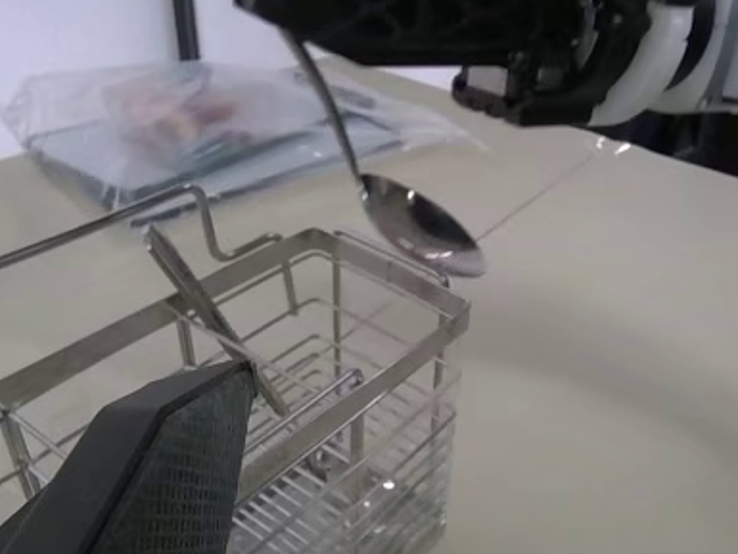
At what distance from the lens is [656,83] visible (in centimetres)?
22.7

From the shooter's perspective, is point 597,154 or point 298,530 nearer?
point 298,530

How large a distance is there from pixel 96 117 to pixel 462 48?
54.9 centimetres

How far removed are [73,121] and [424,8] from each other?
0.56 meters

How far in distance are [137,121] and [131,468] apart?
64.7 centimetres

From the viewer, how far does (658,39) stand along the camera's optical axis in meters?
0.22

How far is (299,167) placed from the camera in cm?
68.3

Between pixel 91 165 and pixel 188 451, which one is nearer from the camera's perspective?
pixel 188 451

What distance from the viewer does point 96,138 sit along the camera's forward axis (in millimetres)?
673

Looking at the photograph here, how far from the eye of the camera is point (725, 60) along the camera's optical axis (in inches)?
9.66

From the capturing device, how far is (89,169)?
64.0 centimetres

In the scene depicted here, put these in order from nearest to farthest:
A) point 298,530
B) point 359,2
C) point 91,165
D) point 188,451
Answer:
point 188,451
point 359,2
point 298,530
point 91,165

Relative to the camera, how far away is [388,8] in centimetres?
19.8

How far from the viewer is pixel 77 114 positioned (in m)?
0.70

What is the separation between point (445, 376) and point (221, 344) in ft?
0.28

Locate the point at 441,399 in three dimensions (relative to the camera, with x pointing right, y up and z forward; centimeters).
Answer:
(2.8, -4.8, 29.1)

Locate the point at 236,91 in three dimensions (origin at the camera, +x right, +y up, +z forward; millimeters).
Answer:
(-118, 168, 715)

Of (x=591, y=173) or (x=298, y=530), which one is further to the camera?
(x=591, y=173)

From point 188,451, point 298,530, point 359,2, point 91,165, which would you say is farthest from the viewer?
point 91,165

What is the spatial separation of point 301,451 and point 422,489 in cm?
13.0

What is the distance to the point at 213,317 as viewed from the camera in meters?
0.28

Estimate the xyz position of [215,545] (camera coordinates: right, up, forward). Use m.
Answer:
(-0.017, -0.031, 0.086)

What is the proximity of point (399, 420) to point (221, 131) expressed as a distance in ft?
1.40
